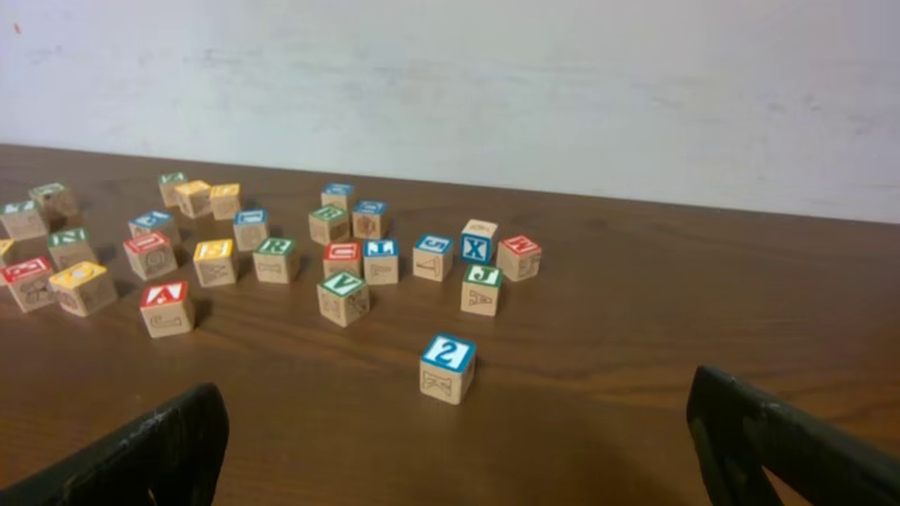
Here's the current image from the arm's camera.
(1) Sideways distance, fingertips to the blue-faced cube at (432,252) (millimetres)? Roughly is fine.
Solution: left: 14 mm
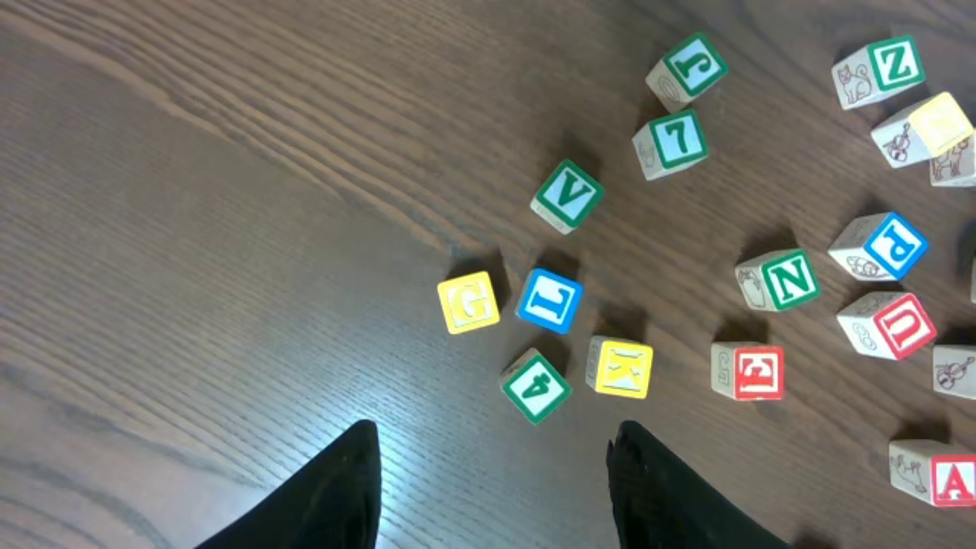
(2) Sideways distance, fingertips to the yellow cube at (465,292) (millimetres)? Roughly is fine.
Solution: left: 14 mm
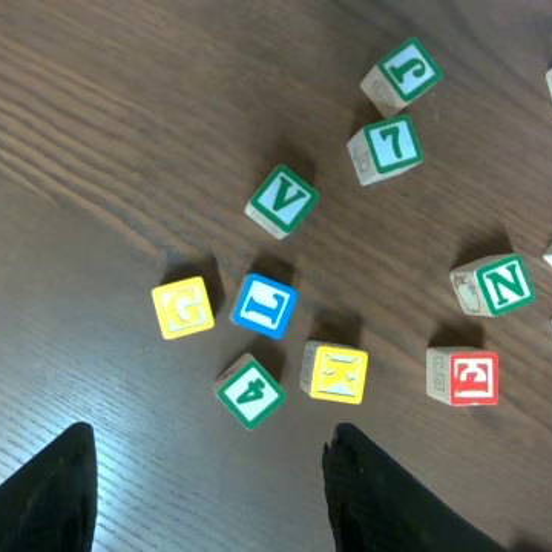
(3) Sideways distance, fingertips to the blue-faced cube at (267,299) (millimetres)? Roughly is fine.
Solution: right: 34 mm
